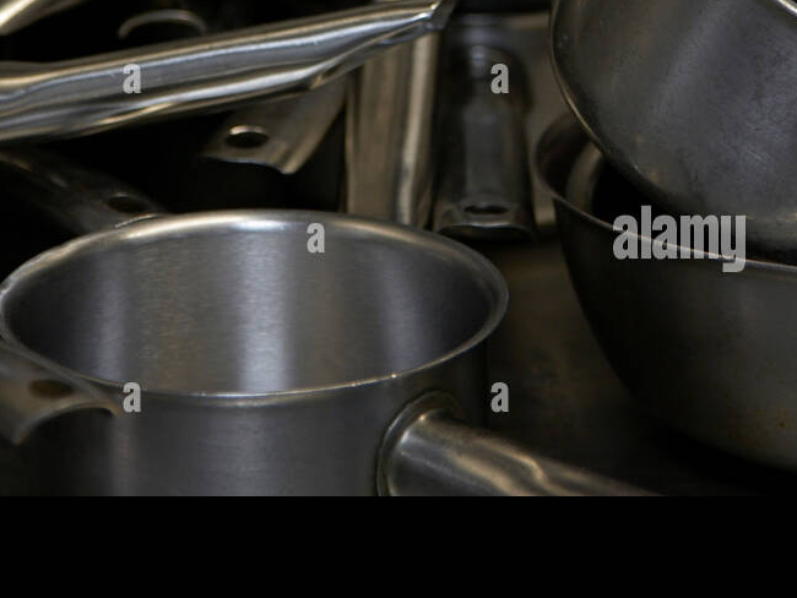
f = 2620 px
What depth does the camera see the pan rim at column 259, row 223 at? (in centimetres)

82.1 centimetres.

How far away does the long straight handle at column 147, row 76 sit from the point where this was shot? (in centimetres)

81.5 centimetres.

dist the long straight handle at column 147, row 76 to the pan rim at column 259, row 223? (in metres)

0.058 metres.

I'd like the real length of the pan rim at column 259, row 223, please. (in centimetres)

15.4 centimetres.

